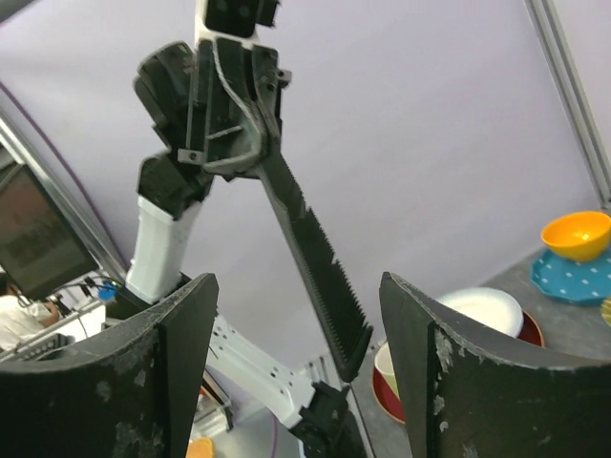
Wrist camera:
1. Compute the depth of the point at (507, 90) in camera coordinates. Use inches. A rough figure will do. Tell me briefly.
The depth is 31 inches.
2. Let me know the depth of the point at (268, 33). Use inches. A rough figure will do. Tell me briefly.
About 28 inches.
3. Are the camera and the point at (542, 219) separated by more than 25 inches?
yep
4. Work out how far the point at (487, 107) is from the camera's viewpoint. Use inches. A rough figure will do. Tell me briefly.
That's 31 inches.
